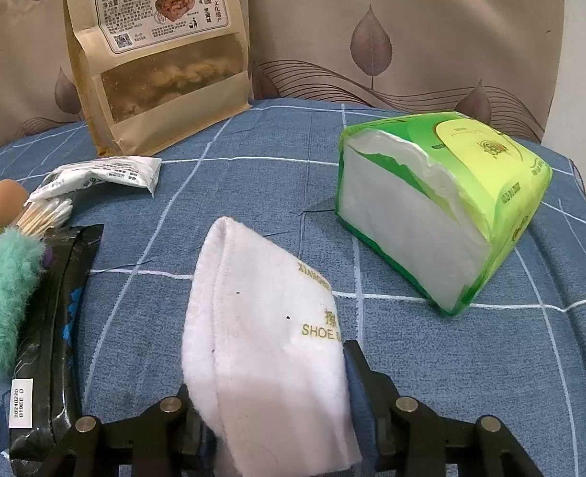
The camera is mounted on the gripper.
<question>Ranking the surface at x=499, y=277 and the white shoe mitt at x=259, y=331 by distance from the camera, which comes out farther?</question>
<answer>surface at x=499, y=277</answer>
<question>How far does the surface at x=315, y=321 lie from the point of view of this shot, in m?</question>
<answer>0.100</answer>
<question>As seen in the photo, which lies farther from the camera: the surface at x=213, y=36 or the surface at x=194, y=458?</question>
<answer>surface at x=213, y=36</answer>
